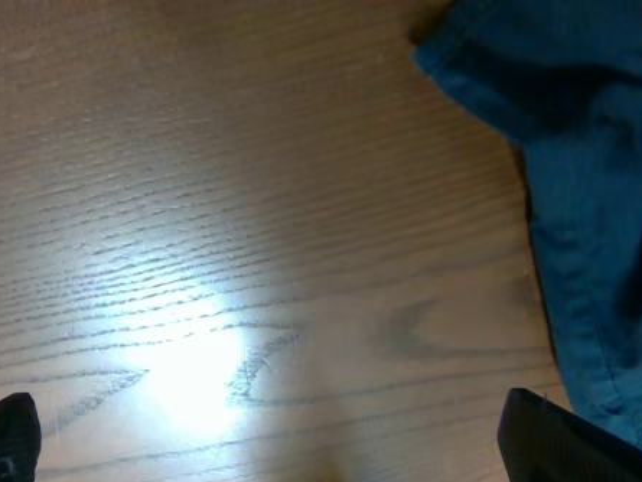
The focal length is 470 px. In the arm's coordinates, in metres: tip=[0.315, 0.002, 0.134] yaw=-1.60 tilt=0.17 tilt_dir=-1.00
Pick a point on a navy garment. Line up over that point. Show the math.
Navy garment: pixel (595, 77)
Where the gripper would land: (225, 231)
Offset right in the picture ≈ 0.172 m
Offset up in the picture ≈ 0.073 m
Picture right, in the arm's axes = (cos(yaw), sin(yaw)) = (cos(-1.60), sin(-1.60)) = (-0.029, -1.000)
Picture up, in the arm's axes = (-sin(yaw), cos(yaw)) = (1.000, -0.029)
Move = offset right × picture right + offset up × picture up = 0.172 × (-0.029, -1.000) + 0.073 × (1.000, -0.029) = (0.068, -0.174) m
Goal = tip + move = (0.315, 0.002) + (0.068, -0.174) = (0.383, -0.172) m
Distance to move = √(0.068² + (-0.174)²) = 0.187 m
Lined up before moving (within 0.02 m)? 0.187 ≥ 0.02, so no
